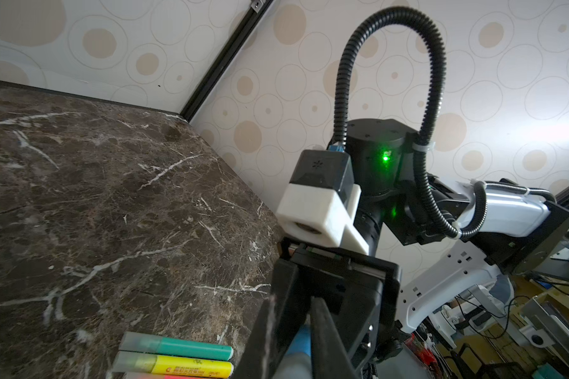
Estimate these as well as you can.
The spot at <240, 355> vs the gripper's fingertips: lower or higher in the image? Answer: Lower.
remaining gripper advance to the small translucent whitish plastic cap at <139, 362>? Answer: 5.5 cm.
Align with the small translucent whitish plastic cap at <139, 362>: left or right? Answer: Left.
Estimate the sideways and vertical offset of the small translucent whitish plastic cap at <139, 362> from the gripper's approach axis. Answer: Left by 15.3 cm, down by 15.4 cm.
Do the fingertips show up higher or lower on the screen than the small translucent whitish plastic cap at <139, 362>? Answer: Higher.
